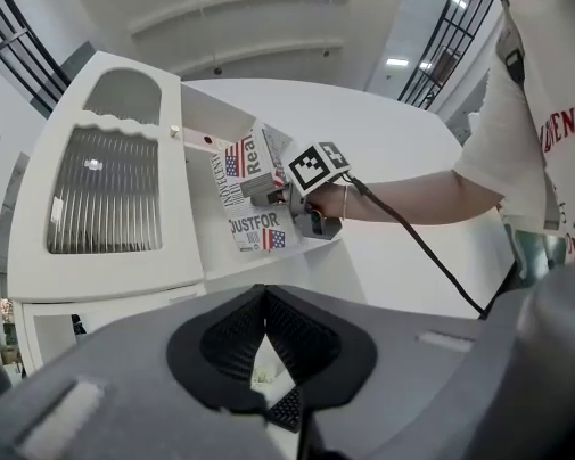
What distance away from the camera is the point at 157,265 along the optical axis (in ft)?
0.714

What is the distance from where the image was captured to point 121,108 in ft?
0.701

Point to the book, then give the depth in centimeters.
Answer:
[251,163], 34.3 centimeters

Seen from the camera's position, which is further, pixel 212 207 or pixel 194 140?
pixel 212 207

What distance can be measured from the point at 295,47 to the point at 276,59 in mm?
585

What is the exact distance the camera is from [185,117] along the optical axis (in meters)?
0.518

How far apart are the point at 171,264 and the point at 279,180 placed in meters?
0.248

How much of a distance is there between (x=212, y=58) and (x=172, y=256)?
454.7 centimetres

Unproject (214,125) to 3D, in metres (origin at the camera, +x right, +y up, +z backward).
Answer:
(-0.313, 0.458, -0.624)

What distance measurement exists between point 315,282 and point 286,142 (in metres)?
0.806

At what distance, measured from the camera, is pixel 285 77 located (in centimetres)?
323.9

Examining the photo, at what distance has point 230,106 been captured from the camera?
0.571m

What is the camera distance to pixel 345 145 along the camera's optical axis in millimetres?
1127

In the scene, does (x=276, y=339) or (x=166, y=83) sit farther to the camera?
(x=166, y=83)

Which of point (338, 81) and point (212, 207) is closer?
point (212, 207)

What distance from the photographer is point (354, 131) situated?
47.11 inches

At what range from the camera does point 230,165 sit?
1.204 feet

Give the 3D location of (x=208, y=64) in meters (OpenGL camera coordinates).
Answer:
(-1.635, 3.665, -2.493)
